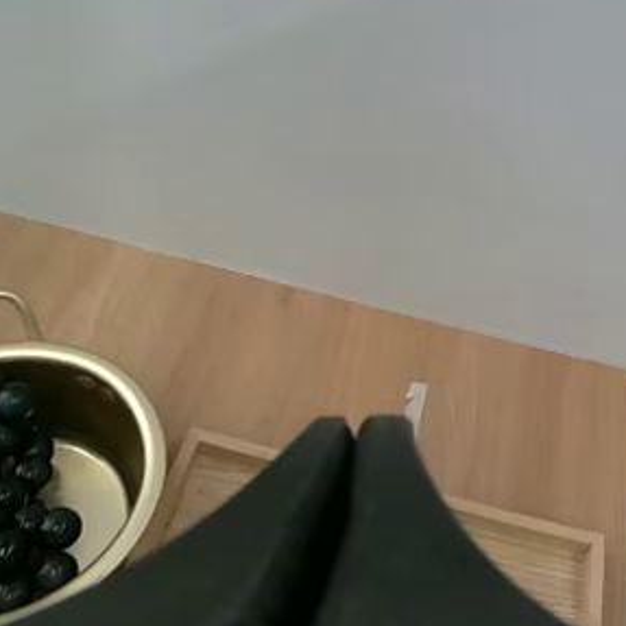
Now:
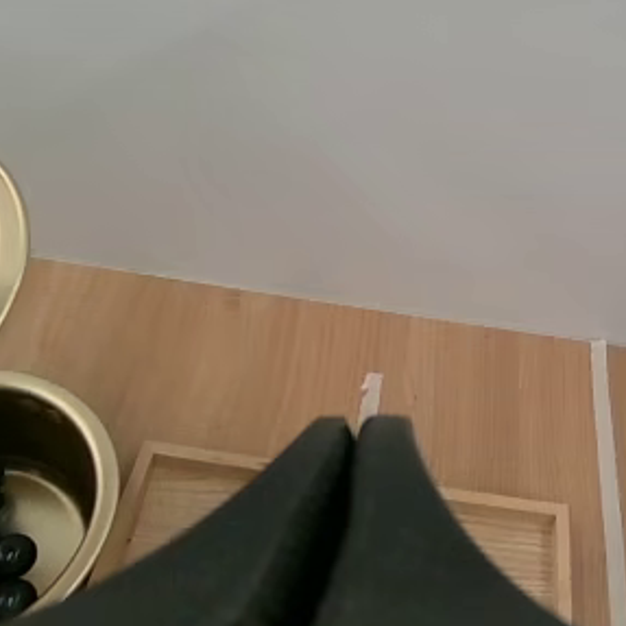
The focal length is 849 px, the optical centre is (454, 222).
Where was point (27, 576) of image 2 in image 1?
[70, 550]
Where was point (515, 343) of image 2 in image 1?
[562, 366]
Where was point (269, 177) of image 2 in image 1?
[335, 179]
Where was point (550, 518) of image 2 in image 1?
[585, 546]
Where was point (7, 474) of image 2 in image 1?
[57, 447]
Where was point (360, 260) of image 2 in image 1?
[416, 269]
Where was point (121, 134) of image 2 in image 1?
[195, 124]
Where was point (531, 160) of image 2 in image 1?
[598, 185]
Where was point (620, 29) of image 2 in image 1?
out of view
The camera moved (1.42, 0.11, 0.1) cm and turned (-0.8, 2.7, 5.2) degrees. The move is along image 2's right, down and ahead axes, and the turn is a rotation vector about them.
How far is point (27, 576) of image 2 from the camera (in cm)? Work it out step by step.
In image 1: (70, 550)
Lens distortion: small
With the camera's turn undone = (70, 550) rotated by (0.8, -2.7, -5.2) degrees = (55, 579)
Disparity in x = 55 − 27 = 28 px
Pixels from centre = 55 − 454 = -399 px
Depth = (focal length × move right − pixels from centre × move ahead) / disparity = (849 × 1.42 − (-399) × 0.1) / 28 = (1205.58 − (-39.9)) / 28 = 1245.48 / 28 = 44.5 cm
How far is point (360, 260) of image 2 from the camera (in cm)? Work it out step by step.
In image 1: (416, 269)
Lens distortion: small
With the camera's turn undone = (416, 269) rotated by (0.8, -2.7, -5.2) degrees = (380, 262)
Disparity in x = 380 − 360 = 20 px
Pixels from centre = 380 − 454 = -74 px
Depth = (focal length × move right − pixels from centre × move ahead) / disparity = (849 × 1.42 − (-74) × 0.1) / 20 = (1205.58 − (-7.4)) / 20 = 1212.98 / 20 = 60.6 cm
